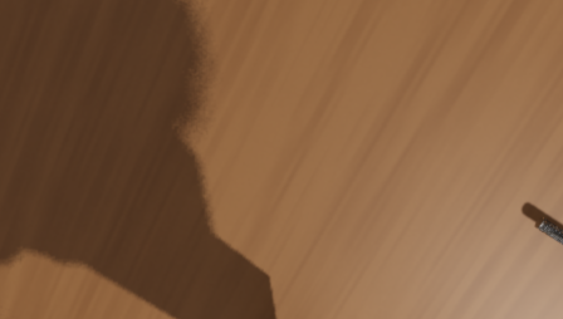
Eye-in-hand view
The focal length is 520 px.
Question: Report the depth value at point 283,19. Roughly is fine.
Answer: around 5 inches

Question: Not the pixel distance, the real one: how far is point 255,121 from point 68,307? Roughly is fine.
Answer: around 3 inches

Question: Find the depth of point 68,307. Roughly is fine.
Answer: around 5 inches

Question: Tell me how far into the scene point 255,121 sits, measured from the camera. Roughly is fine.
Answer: around 5 inches

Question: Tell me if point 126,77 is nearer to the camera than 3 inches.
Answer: no

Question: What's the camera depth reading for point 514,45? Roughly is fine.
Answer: around 5 inches

